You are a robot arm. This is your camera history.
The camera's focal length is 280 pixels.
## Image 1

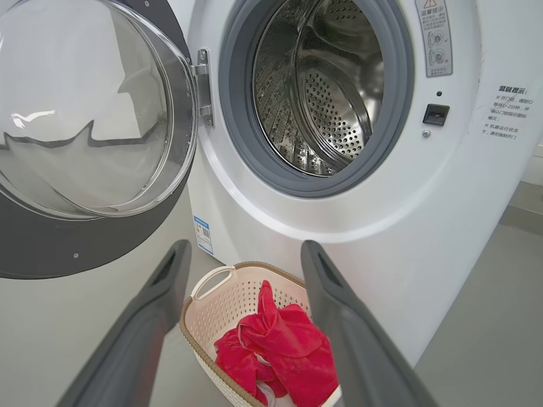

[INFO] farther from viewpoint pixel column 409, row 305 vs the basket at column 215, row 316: basket at column 215, row 316
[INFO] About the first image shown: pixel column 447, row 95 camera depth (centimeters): 31.2
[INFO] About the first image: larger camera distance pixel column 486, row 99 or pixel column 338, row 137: pixel column 338, row 137
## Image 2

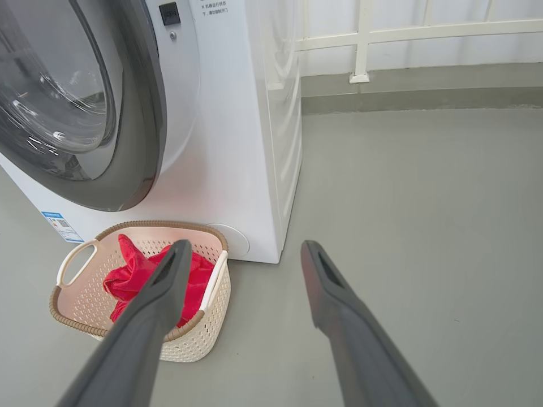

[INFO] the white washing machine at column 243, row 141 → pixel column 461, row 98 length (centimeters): 92.4
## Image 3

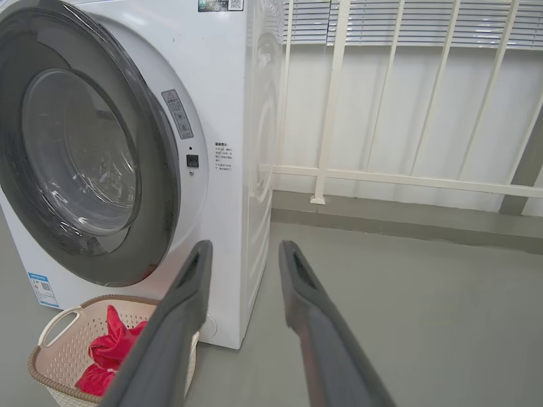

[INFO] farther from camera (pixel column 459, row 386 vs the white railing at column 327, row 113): white railing at column 327, row 113
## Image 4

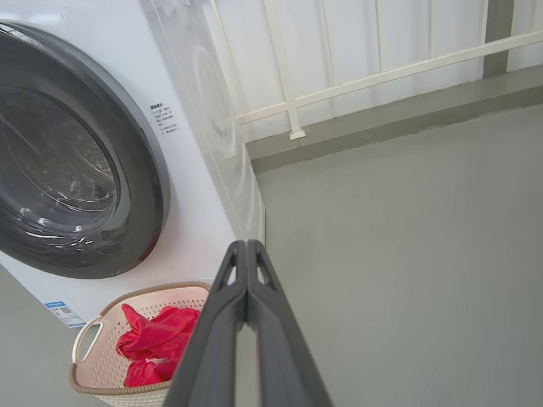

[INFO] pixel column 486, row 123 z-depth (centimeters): 104.8
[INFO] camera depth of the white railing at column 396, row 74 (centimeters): 114.0
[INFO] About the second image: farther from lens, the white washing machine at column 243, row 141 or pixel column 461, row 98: pixel column 461, row 98
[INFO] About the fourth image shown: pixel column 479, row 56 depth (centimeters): 121.9
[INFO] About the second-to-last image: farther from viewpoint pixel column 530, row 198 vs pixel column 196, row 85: pixel column 530, row 198
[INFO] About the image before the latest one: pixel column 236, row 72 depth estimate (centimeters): 39.8
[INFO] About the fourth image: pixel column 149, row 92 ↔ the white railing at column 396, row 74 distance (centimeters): 106.2
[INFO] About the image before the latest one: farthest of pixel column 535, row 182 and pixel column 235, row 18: pixel column 535, row 182
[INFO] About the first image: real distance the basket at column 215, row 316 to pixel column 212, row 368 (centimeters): 16.0
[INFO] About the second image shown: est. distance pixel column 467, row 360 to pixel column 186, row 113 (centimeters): 52.5
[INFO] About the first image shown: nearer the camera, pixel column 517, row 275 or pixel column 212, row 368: pixel column 212, row 368
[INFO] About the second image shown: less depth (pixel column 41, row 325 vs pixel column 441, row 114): pixel column 41, row 325
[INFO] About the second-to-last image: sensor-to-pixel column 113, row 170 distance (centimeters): 52.6
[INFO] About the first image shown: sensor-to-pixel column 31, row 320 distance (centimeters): 53.9
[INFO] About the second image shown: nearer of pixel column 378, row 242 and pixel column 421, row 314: pixel column 421, row 314
